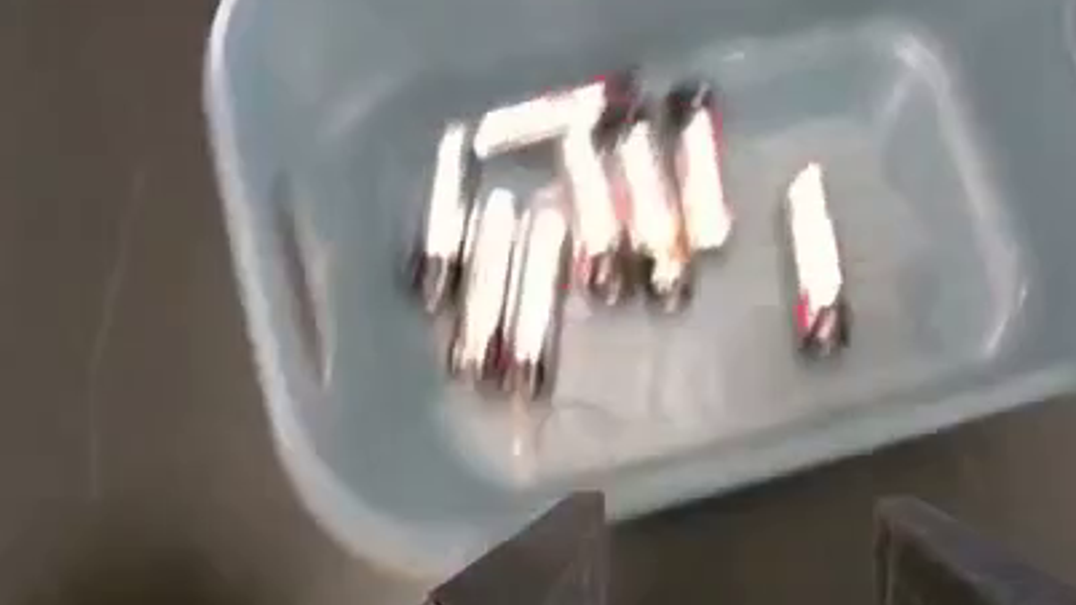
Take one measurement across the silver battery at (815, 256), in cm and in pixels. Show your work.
True span ≈ 5.5 cm
Edge pixels: (807, 167), (825, 354)
Apparent span = √((825 - 807)² + (354 - 167)²) = 188 px
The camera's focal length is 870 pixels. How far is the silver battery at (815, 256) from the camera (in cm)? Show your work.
Distance = focal length · true span / apparent span = 870 · 5.5 / 188 = 25.5 cm
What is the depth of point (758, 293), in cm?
24.6
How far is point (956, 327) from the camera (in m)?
0.25
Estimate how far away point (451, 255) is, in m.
0.23
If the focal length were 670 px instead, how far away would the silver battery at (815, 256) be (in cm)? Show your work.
Distance = focal length · true span / apparent span = 670 · 5.5 / 188 = 19.6 cm
